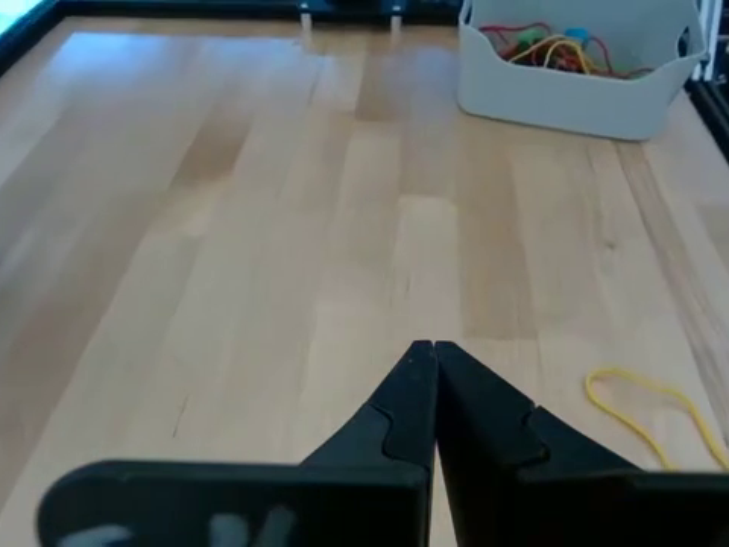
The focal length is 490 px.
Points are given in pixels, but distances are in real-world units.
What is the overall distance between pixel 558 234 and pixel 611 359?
10.6cm

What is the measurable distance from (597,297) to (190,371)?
0.27 m

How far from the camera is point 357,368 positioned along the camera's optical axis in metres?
0.30

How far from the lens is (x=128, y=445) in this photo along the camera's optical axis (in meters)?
0.27

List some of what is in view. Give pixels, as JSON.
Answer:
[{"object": "yellow band", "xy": [687, 418]}]

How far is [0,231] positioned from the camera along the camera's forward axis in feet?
1.24

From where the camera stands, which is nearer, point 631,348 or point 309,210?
point 631,348

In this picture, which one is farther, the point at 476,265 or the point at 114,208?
the point at 114,208

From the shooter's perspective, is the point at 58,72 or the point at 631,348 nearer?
the point at 631,348

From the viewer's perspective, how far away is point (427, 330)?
31.2cm

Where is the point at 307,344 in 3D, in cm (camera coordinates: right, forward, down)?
(-3.5, 30.8, 4.4)

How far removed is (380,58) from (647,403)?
42.9cm

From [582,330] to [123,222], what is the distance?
34.0 centimetres

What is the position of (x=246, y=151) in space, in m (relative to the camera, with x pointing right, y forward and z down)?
(-0.103, 0.435, -0.107)

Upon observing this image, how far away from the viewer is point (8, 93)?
1.654 ft

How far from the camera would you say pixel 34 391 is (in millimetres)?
290

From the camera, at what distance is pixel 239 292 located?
1.098ft

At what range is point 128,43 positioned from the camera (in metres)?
0.57
